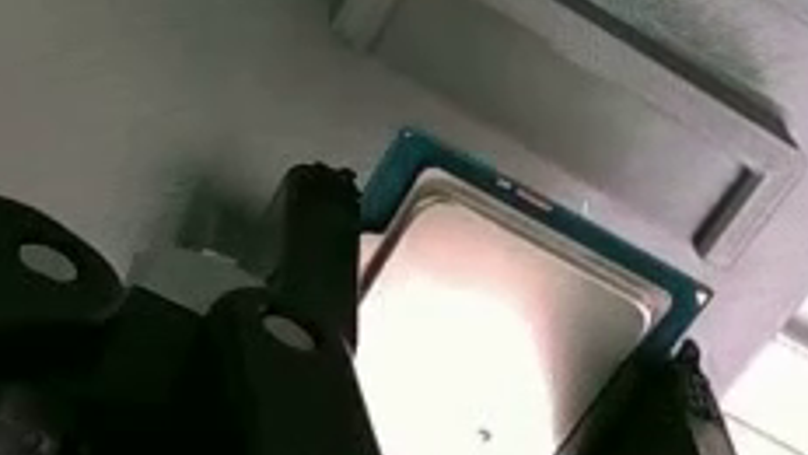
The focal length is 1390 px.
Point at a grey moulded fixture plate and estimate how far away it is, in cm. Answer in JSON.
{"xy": [613, 113], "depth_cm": 16.6}
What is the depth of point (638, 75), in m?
0.163
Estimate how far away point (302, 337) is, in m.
0.114
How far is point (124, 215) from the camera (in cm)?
18.4
